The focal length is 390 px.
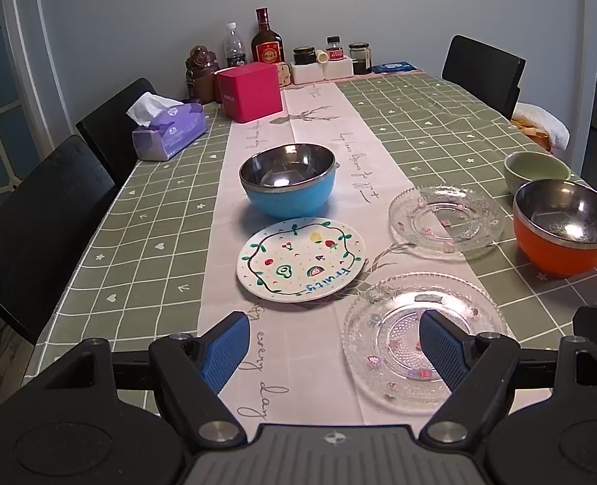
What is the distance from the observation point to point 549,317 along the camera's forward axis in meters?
0.319

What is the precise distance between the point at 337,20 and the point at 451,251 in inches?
39.39

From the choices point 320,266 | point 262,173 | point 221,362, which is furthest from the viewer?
point 262,173

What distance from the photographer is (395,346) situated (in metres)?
0.332

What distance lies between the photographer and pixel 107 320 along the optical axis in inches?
16.24

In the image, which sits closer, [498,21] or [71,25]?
[71,25]

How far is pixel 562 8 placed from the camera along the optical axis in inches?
41.64

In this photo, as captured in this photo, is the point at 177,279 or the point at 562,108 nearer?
the point at 177,279

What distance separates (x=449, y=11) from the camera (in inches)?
43.22

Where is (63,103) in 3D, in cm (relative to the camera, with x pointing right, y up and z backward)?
(-87.5, 49.3, -117.5)

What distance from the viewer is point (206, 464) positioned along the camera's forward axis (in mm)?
54

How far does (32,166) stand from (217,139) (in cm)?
118.4

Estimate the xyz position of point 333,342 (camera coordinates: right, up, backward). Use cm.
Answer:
(3.2, -9.2, -35.2)

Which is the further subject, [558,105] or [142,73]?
[558,105]

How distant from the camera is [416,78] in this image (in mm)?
1051

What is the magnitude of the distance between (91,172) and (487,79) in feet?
3.038

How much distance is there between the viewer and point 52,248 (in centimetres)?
50.4

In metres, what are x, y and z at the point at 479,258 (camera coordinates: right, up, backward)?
(0.203, -0.019, -0.406)

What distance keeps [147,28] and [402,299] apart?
1.183 metres

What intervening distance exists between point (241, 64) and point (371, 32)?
0.442 m

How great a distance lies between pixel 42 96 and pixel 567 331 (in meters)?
1.604

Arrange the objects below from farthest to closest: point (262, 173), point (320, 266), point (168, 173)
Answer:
point (168, 173)
point (262, 173)
point (320, 266)

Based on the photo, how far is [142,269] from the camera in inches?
19.05
